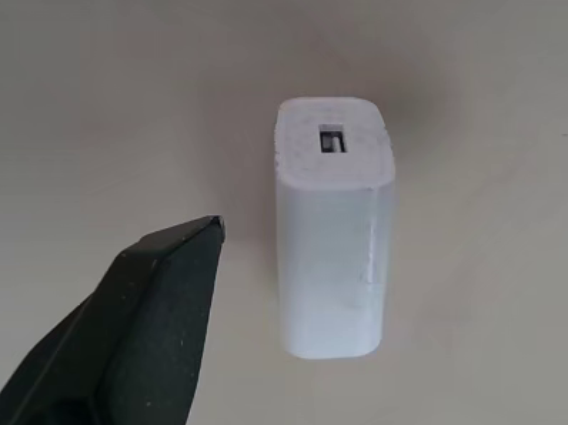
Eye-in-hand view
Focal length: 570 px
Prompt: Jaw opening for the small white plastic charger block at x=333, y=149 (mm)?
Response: Approx. 22 millimetres

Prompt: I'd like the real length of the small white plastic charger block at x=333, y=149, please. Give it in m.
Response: Approx. 0.056 metres

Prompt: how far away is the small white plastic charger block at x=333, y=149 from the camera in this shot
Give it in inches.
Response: Approx. 4.3 inches

